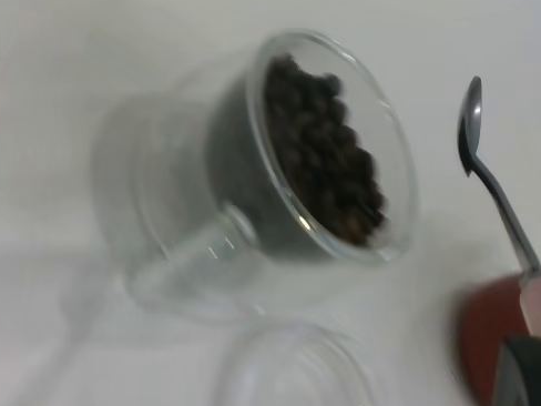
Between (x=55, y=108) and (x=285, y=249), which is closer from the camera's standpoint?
(x=285, y=249)

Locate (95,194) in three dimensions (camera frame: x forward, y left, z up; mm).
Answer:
(261, 65, 3)

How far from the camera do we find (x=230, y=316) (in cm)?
28.3

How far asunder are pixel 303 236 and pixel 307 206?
1.0cm

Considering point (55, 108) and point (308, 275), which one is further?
point (308, 275)

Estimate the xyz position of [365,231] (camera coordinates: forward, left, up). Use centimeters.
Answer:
(24.3, -3.4, -1.0)

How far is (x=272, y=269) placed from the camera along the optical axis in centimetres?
30.9

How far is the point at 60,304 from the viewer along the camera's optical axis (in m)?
0.236

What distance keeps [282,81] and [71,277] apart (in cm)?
10.1

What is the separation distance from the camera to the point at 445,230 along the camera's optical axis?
1.395ft

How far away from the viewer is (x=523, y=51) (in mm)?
627

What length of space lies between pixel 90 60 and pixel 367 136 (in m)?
0.116

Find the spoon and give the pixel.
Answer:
(499, 194)

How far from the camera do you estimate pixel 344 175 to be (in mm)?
247

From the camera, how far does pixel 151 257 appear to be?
266 millimetres

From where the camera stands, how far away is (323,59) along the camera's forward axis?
0.857ft

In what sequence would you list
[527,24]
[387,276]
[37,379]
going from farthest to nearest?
1. [527,24]
2. [387,276]
3. [37,379]

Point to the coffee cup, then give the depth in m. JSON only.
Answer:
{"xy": [271, 169], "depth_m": 0.214}

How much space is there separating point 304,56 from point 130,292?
0.358ft
